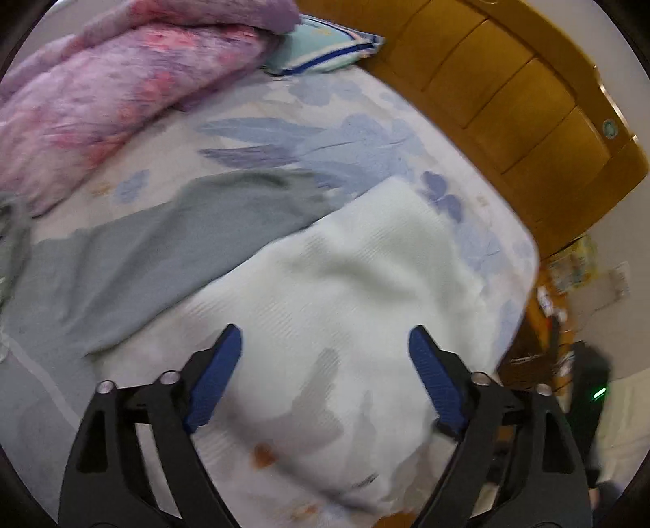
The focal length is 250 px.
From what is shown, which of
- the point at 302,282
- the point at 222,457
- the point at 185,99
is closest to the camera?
the point at 302,282

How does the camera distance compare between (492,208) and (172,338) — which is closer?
(172,338)

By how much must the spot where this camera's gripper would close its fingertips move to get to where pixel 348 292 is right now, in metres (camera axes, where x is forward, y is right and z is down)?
(0.057, 0.017, -0.012)

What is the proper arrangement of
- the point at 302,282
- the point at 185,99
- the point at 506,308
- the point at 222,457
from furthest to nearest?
the point at 506,308, the point at 185,99, the point at 222,457, the point at 302,282

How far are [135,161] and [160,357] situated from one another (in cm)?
33.4

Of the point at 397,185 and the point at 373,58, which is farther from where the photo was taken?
the point at 373,58

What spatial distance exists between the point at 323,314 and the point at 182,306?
203 mm

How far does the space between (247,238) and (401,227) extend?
20.9cm

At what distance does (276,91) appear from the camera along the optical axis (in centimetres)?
50.1

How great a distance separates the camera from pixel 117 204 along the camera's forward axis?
28.0cm

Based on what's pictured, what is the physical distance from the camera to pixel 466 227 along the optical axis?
509mm

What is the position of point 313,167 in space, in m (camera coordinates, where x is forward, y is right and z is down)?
(0.431, -0.025, -0.173)

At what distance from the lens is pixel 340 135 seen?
0.495 meters

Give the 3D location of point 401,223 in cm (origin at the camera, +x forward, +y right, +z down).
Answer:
(22.2, 6.9, -3.6)

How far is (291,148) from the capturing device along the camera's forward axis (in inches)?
17.13

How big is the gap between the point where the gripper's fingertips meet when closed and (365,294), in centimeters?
7.0

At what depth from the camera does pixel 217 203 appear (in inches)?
13.27

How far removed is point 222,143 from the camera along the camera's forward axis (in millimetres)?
389

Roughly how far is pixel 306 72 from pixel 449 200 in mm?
523

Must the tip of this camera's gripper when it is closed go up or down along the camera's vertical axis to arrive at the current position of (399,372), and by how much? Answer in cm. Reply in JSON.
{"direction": "down", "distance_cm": 5.7}

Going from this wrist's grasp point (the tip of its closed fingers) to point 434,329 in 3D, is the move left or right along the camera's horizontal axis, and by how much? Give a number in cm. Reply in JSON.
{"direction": "right", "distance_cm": 11.1}

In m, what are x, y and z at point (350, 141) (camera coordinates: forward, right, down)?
(0.496, 0.051, -0.263)

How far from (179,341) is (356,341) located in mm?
219

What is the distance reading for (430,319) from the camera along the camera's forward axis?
232 millimetres

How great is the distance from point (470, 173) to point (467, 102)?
22.1 cm

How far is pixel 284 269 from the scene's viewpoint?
0.560 ft

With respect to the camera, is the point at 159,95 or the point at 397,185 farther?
the point at 159,95
